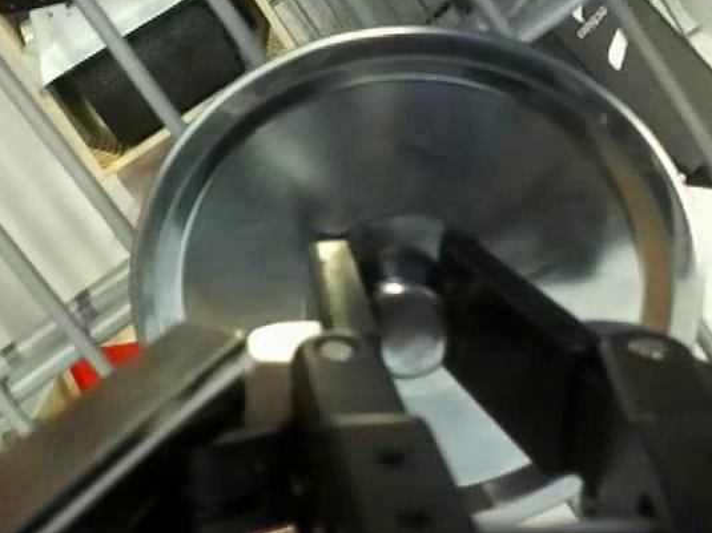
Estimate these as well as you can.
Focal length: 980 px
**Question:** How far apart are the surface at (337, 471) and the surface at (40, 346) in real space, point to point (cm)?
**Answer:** Around 12.8 centimetres

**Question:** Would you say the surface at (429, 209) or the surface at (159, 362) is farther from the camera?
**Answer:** The surface at (429, 209)

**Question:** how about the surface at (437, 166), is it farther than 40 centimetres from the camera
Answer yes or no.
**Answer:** No

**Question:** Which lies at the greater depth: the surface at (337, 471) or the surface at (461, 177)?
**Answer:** The surface at (461, 177)

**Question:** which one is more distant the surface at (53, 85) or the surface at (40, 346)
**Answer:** The surface at (53, 85)

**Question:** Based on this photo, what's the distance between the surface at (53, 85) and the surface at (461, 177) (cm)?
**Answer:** Around 38.5 centimetres

